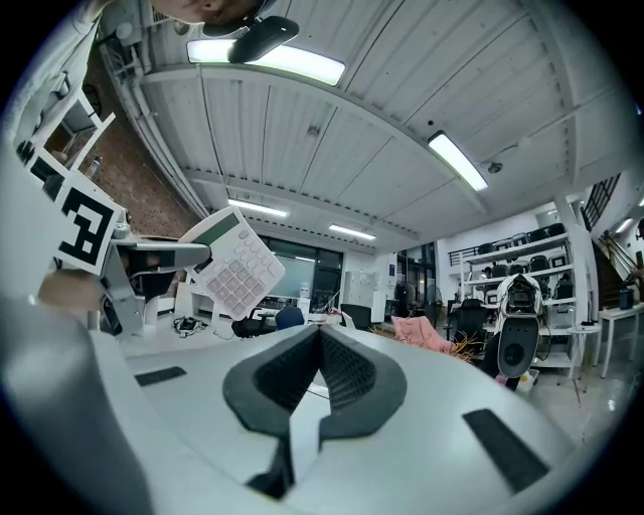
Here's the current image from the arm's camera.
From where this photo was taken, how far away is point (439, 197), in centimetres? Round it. 214 centimetres.
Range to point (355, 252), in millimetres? 4607 millimetres.
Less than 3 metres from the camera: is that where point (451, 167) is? Yes.
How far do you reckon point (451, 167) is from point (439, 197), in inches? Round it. 33 inches.
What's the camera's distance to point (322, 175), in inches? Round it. 87 inches.
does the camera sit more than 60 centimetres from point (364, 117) Yes.
